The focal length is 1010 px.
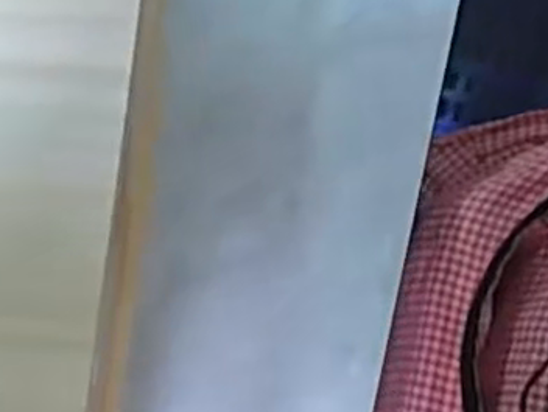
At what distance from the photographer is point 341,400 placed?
35.5 cm

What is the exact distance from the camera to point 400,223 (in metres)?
0.383

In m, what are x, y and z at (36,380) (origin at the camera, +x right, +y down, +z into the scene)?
(-0.069, 0.051, 0.292)

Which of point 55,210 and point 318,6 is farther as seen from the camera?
point 318,6

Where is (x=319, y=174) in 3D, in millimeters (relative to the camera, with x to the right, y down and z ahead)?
(18, -12, 390)

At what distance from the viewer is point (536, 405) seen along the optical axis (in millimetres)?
343

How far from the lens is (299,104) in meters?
0.402

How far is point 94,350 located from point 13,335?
0.024 m

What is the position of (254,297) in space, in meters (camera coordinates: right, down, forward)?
(-0.007, 0.034, 0.370)

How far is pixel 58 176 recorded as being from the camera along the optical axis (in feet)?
1.050

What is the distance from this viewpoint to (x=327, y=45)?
413 mm

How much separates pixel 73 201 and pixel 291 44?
0.135 m

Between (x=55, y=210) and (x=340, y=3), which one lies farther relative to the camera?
(x=340, y=3)

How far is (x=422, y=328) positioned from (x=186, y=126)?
12.2 centimetres

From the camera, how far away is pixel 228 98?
40.1 centimetres

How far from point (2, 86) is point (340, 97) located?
137 millimetres

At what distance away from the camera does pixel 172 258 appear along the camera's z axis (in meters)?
0.373

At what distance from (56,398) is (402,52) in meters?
0.204

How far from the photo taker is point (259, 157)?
392 mm
